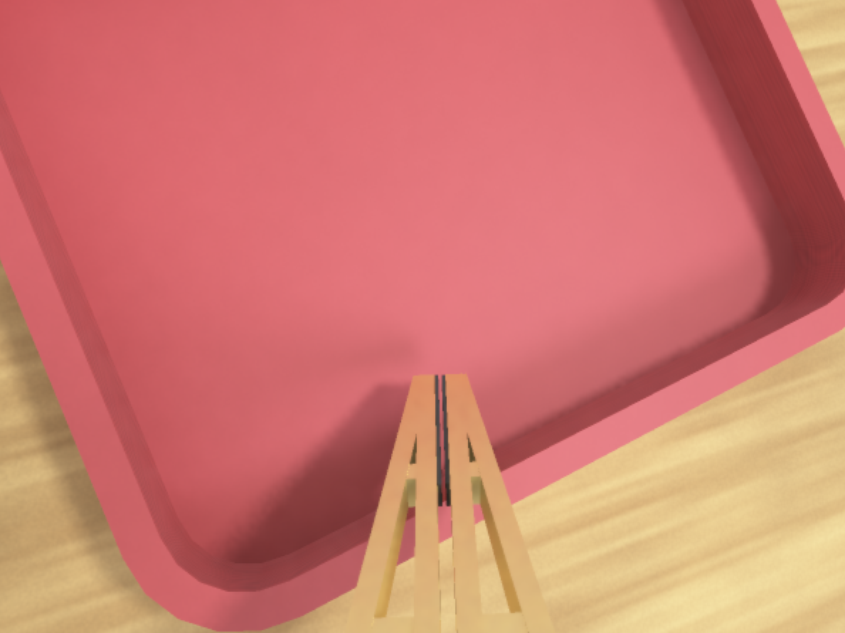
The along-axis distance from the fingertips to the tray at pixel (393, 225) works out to 0.031m.
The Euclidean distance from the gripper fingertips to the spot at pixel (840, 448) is 0.113m.
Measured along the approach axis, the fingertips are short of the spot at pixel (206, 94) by 0.041m.
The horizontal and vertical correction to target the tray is 0.010m to the left and 0.023m up.
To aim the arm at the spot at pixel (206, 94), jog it 0.051m to the left and 0.050m up.
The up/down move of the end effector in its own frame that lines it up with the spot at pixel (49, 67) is 0.057m up.
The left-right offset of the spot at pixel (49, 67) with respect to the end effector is 0.082m to the left.
